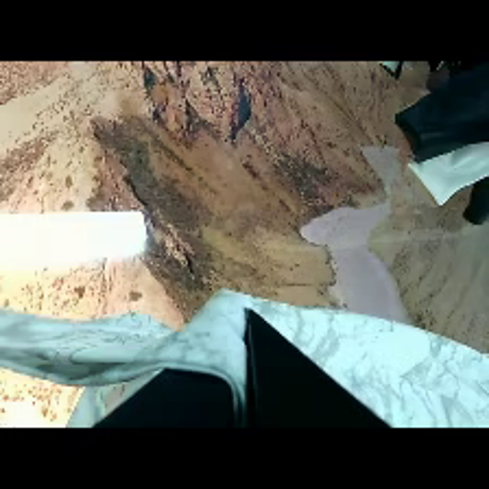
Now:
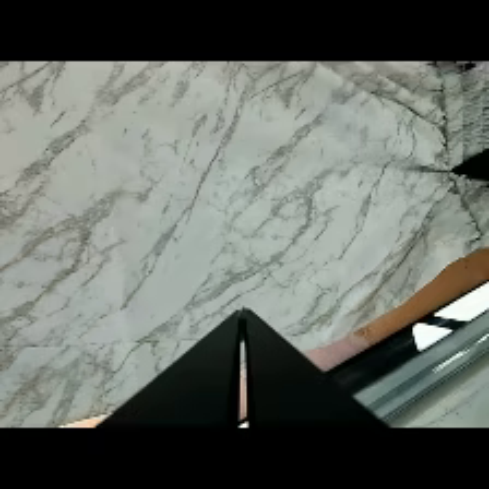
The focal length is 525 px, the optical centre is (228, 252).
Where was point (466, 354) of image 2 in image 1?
out of view
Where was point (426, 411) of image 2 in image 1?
out of view
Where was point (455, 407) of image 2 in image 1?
out of view
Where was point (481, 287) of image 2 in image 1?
out of view
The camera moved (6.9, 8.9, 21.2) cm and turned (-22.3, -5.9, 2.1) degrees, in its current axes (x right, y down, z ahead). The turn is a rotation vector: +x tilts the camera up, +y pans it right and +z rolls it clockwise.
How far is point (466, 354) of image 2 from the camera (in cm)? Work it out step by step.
Same point in image 1: out of view, so can't triangulate
Depth by eye ≈ 46.9 cm
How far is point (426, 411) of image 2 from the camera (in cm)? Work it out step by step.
Same point in image 1: out of view, so can't triangulate
Depth by eye ≈ 44.7 cm
